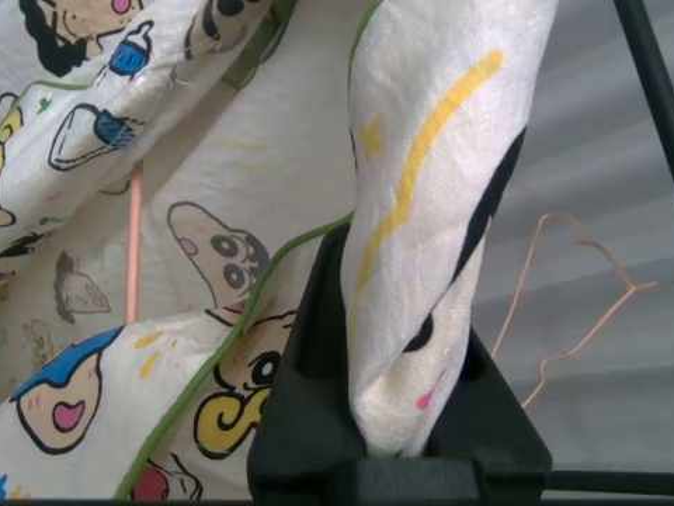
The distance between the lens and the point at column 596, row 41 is 41.1 inches.
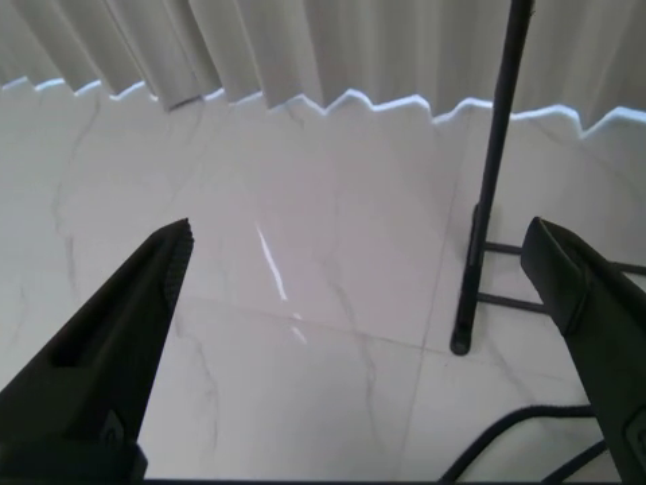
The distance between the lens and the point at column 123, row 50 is 60.9 inches.
